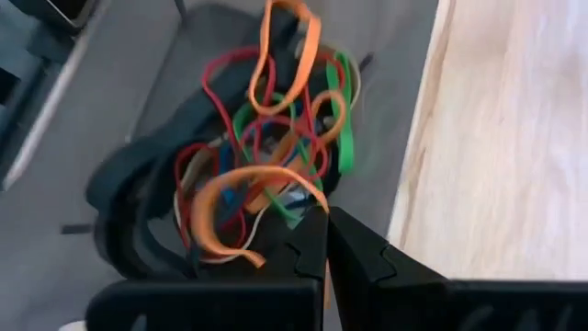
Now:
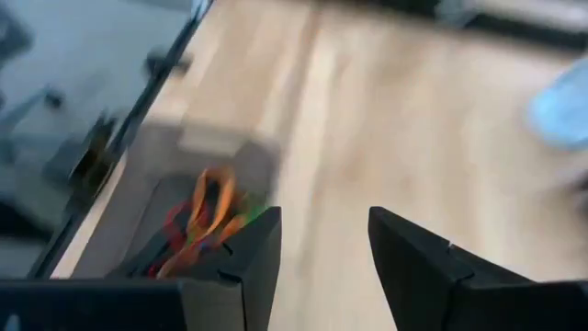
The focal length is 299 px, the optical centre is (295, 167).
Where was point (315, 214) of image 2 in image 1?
[433, 103]
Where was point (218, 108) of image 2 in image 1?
out of view
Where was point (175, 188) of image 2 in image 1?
[214, 34]
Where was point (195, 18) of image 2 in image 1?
out of view
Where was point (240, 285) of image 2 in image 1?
on the gripper
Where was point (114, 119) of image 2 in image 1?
out of view
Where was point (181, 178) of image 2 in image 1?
[224, 18]
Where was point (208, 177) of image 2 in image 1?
[279, 13]
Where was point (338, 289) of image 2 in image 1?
[460, 218]
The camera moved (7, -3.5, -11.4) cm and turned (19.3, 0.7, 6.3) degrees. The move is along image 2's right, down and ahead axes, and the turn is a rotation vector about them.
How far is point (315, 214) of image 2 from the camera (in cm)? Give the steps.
Match in image 1: (433, 103)
Lens distortion: small
Corrected for the turn = (433, 103) rotated by (-19.3, -0.7, -6.3) degrees = (423, 191)
Parallax in x = 423 - 315 = 108 px
Pixels from centre = 423 - 295 = 128 px
Depth = (focal length * move right - pixels from centre * move ahead) / parallax = (299 * 7 - 128 * (-11.4)) / 108 = (2093 - (-1459.2)) / 108 = 3552.2 / 108 = 32.9 cm
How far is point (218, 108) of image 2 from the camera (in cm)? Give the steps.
Match in image 1: out of view, so can't triangulate
Depth: about 38.3 cm
